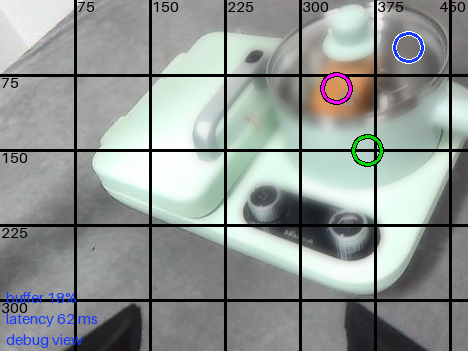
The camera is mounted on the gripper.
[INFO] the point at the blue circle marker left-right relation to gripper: Right.
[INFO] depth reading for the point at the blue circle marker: 43 cm.
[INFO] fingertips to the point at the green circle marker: 30 cm.
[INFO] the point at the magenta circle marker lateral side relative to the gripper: Right.
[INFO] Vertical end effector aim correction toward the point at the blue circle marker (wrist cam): Up.
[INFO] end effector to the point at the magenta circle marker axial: 32 cm.
